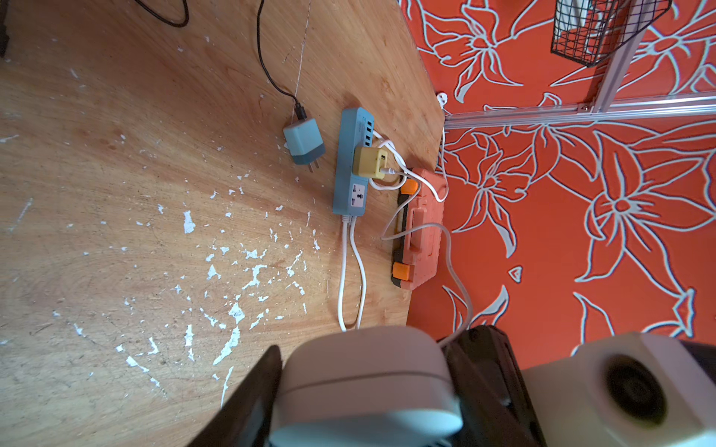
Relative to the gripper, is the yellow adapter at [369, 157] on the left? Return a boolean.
False

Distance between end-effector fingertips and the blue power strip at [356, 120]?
About 346 mm.

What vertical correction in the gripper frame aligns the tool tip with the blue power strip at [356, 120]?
37 mm up.

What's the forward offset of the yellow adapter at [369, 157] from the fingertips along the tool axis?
About 303 mm.

